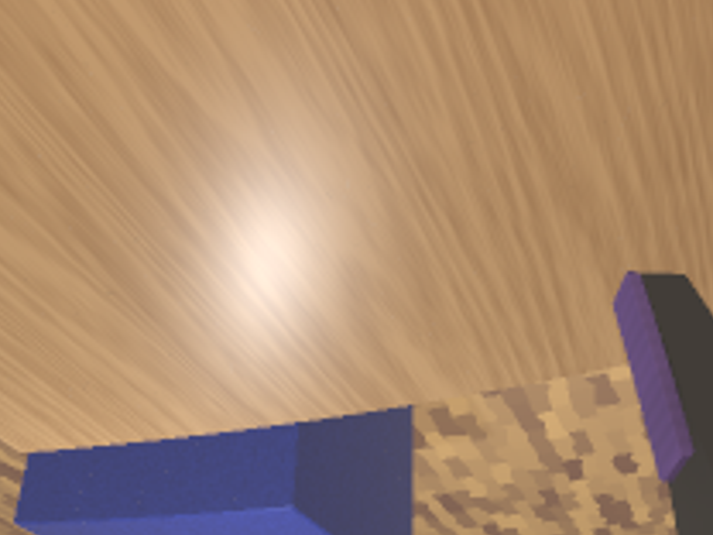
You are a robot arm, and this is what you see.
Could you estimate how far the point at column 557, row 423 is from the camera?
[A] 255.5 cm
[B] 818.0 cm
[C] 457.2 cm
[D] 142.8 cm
A
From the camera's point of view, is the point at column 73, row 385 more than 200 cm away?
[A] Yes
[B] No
B
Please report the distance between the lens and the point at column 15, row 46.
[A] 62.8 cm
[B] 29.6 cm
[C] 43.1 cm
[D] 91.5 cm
C
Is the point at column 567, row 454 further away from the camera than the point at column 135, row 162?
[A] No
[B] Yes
B
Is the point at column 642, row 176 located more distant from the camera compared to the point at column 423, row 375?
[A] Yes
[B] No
B
